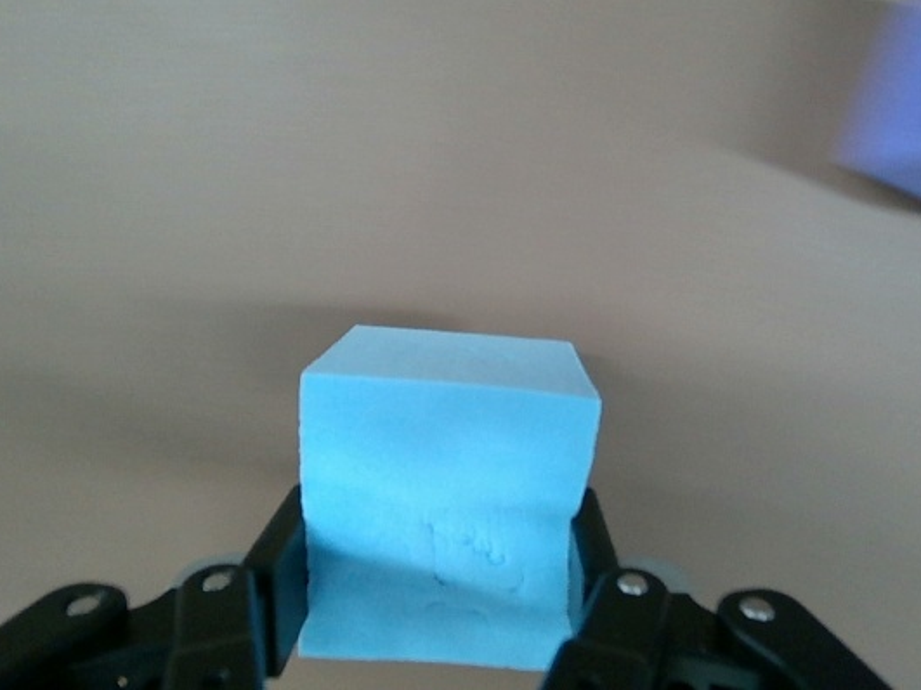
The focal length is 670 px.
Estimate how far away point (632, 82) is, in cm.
23.4
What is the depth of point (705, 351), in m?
0.246
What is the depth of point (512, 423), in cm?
13.4
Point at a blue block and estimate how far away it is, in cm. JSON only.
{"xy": [450, 442], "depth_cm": 13.4}
